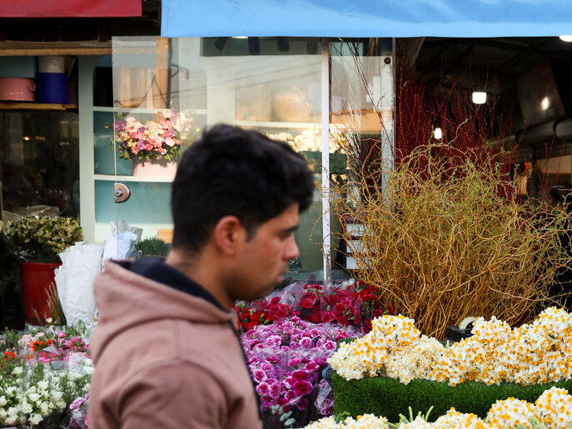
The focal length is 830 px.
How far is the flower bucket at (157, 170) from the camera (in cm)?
568.4
